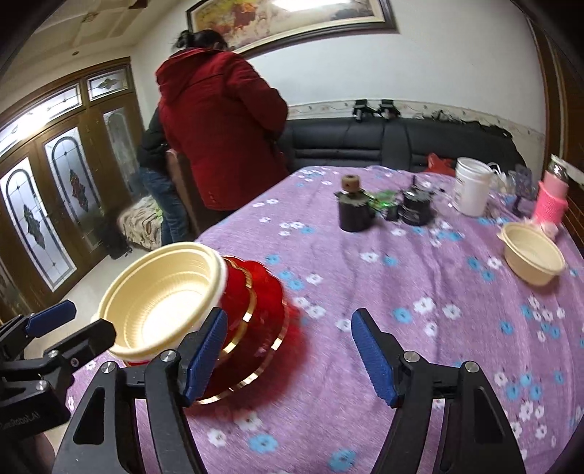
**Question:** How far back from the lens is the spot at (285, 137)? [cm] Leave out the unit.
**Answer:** 153.9

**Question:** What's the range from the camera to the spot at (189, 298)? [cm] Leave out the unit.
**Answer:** 23.0

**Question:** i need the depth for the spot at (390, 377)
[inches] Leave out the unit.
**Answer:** 2.6

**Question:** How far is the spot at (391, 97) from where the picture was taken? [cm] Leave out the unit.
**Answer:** 116.3

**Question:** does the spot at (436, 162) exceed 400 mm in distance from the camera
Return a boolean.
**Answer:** True

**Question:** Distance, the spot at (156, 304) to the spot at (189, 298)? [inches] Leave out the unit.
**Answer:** 1.9

